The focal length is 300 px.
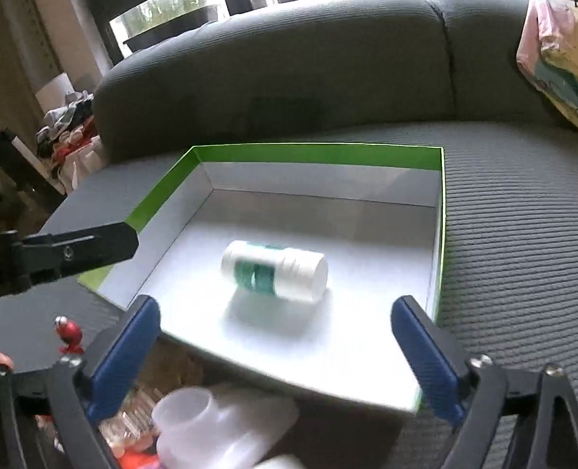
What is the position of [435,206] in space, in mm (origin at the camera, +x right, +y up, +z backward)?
(142, 26, -264)

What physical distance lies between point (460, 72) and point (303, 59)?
25.8 cm

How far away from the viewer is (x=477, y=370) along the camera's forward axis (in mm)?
66

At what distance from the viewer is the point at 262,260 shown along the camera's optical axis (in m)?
0.22

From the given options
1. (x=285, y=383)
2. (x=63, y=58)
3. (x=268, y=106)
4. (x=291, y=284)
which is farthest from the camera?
(x=63, y=58)

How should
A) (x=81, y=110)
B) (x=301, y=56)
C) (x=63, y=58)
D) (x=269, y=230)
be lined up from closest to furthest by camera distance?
(x=269, y=230), (x=301, y=56), (x=81, y=110), (x=63, y=58)

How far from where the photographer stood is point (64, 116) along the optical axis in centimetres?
58.5

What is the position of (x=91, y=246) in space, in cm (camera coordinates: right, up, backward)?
(-8.3, -0.6, -10.6)

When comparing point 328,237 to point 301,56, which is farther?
point 301,56

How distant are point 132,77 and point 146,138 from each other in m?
0.14

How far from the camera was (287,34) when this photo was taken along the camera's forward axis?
1.345ft

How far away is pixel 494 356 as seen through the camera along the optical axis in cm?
16.1

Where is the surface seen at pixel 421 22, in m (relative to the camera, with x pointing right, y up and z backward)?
(0.217, 0.333, -0.352)

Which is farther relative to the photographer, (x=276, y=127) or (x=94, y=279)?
(x=276, y=127)

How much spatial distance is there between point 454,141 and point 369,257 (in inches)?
8.99

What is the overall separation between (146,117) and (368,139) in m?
0.45

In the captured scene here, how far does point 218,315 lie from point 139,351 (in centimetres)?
15.9

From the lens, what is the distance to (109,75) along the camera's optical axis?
53.4cm

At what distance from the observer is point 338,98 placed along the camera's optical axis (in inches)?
17.48

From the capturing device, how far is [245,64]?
0.45 meters

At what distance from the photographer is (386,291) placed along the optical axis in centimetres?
22.4

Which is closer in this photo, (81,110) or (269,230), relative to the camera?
(269,230)

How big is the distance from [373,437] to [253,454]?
0.08 metres
